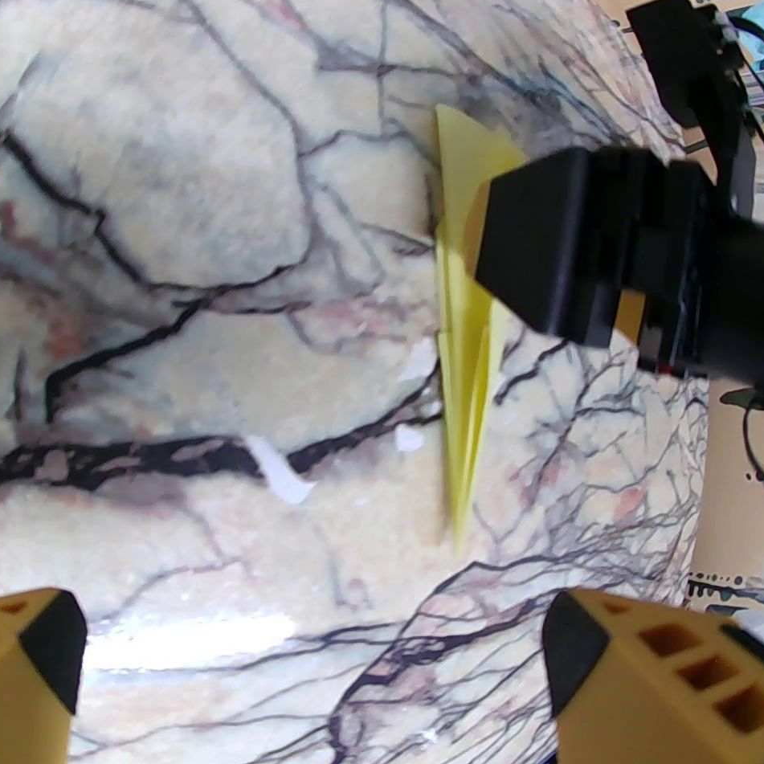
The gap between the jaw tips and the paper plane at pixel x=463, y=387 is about 151 mm.
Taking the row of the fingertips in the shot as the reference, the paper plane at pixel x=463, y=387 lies above it.
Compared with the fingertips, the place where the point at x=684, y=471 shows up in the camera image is higher.
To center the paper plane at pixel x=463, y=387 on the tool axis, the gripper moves 74 mm to the right and 27 mm down.
